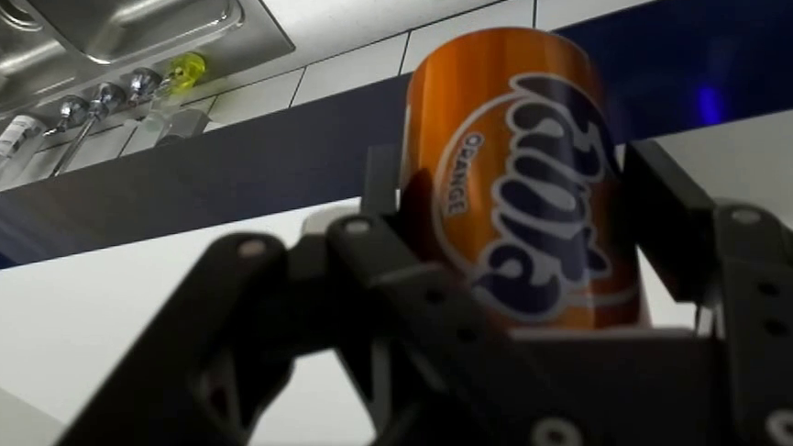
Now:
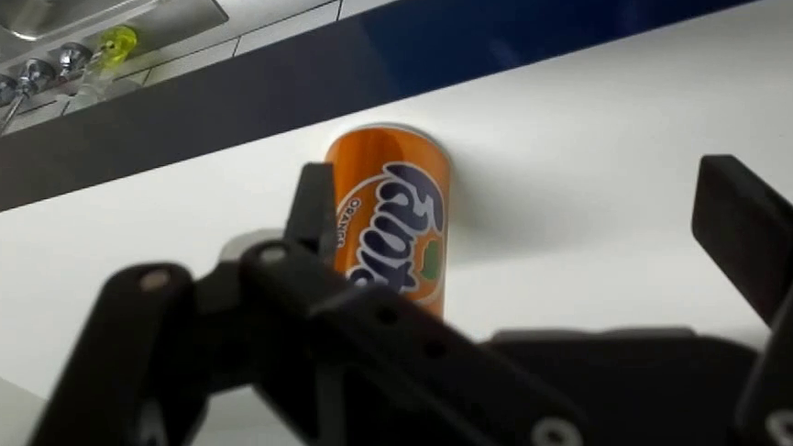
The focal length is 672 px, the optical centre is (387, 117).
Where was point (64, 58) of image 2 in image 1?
[135, 82]
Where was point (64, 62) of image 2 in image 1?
[135, 87]
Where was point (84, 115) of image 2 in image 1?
[141, 158]
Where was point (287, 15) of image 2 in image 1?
[354, 46]
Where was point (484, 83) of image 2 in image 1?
hidden
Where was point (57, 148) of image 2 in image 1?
[111, 192]
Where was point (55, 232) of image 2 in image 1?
[103, 283]
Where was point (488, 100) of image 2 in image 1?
hidden
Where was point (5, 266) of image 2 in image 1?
[54, 312]
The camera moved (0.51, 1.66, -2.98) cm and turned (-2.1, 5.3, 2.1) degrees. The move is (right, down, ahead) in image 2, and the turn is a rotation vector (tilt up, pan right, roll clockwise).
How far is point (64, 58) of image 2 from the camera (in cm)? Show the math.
Same point in image 1: (135, 82)
Lens distortion: small
Corrected for the turn = (135, 82) rotated by (2.1, -5.3, -2.1) degrees = (59, 66)
Disparity in y = 66 - 58 = 8 px, too small to triangulate
Depth by eye: about 116.7 cm
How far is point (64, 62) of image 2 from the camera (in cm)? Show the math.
Same point in image 1: (135, 87)
Lens distortion: small
Corrected for the turn = (135, 87) rotated by (2.1, -5.3, -2.1) degrees = (59, 71)
Disparity in y = 71 - 62 = 9 px, too small to triangulate
Depth by eye: about 117.3 cm
